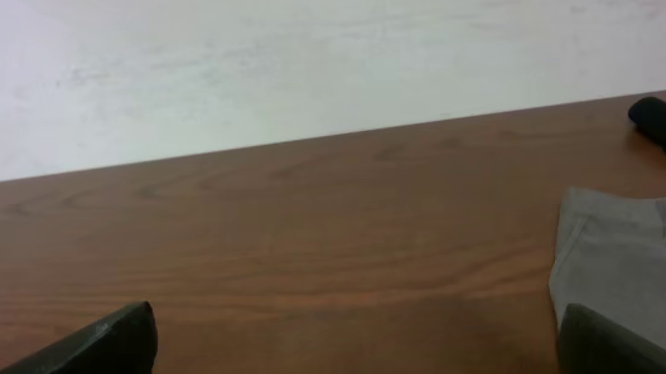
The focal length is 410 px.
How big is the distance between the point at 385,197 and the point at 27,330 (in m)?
0.358

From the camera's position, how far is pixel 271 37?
56.4 centimetres

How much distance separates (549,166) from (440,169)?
12.0cm

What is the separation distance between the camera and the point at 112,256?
453mm

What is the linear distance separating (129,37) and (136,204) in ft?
0.766

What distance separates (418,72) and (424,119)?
2.81 inches

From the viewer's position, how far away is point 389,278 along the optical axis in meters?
0.345

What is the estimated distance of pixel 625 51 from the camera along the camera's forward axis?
0.540m

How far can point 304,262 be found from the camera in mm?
385

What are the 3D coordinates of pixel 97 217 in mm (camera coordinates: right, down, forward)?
(-301, 39, 539)

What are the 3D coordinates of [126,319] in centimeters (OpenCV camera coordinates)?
(-4.3, 2.7, 8.7)

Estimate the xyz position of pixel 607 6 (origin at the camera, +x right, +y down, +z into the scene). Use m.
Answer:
(0.362, -0.238, 0.515)

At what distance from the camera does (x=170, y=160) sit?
660mm

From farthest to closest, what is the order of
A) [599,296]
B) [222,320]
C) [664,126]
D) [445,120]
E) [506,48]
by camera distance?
1. [445,120]
2. [506,48]
3. [664,126]
4. [222,320]
5. [599,296]

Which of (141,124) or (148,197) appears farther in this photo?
(141,124)

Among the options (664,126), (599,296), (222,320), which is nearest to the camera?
(599,296)

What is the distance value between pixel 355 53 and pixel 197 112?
0.829 feet

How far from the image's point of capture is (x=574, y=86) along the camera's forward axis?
569 mm

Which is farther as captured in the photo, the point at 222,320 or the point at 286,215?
the point at 286,215

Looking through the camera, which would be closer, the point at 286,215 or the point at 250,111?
the point at 286,215

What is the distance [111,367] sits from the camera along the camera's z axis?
0.082 m

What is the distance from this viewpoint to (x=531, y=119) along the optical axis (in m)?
0.558

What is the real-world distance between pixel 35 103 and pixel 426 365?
2.218 feet
